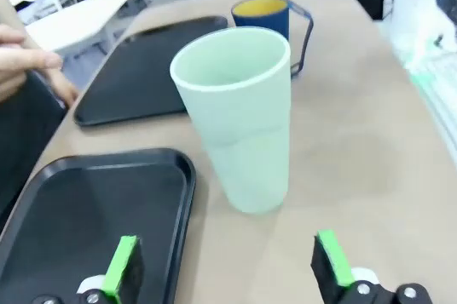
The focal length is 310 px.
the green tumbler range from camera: 0.215 metres.
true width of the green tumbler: 0.075 metres.
